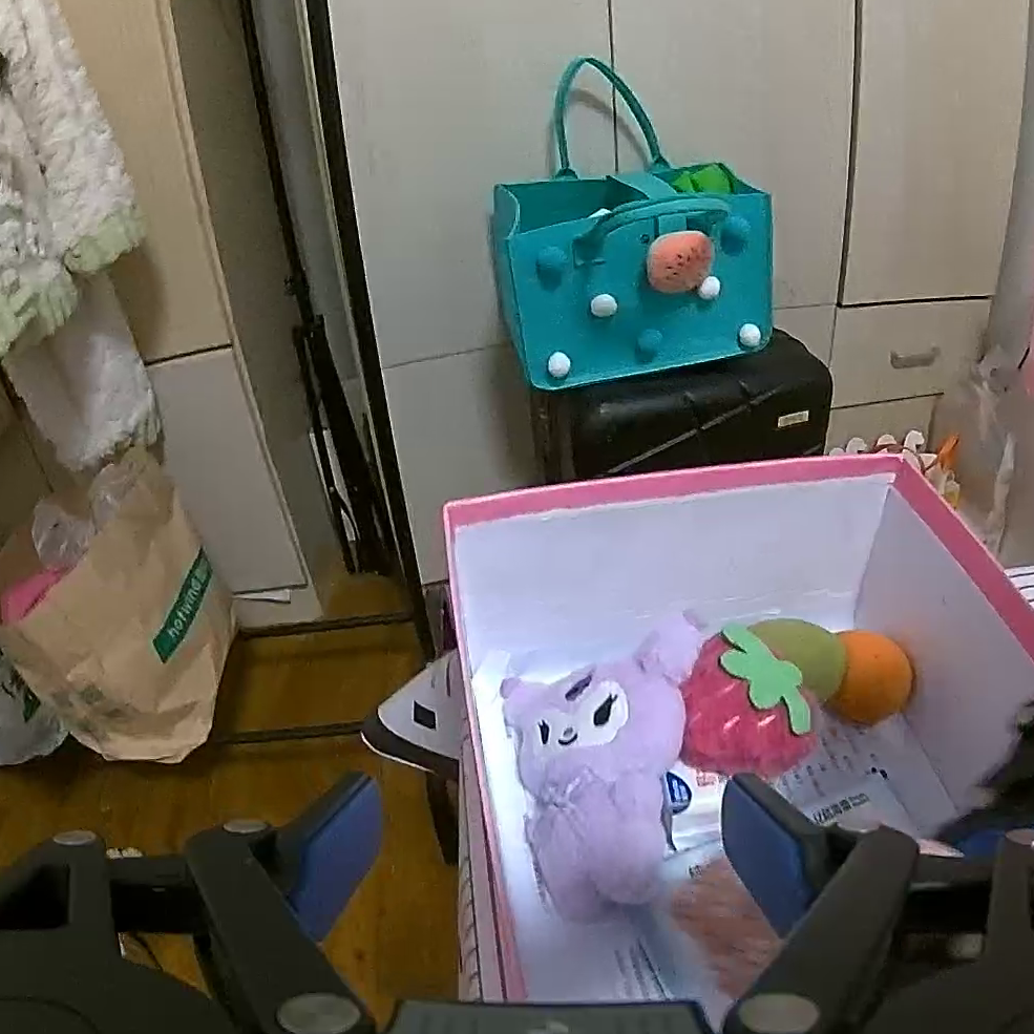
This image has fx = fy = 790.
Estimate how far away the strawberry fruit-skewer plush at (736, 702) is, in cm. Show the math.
Physical size ≈ 5.0 cm
Edge pixels: (683, 701), (812, 704)
Apparent size = √((812 - 683)² + (704 - 701)²) = 129 px
Distance from the camera = focal length · physical size / apparent size = 790 · 5.0 / 129 = 30.6 cm
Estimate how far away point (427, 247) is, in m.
0.858
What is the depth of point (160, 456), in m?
1.067
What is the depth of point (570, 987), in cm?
26.1
